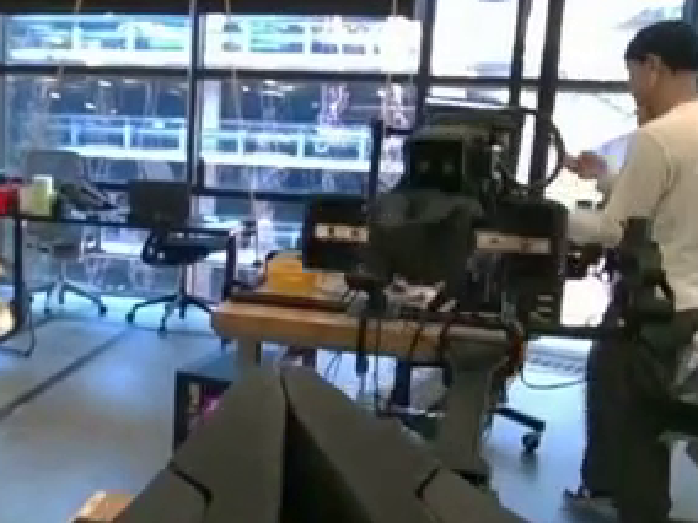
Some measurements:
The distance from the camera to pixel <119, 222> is 4.68 m.
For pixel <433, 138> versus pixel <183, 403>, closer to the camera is pixel <433, 138>.
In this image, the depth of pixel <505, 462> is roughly 3.38 m.
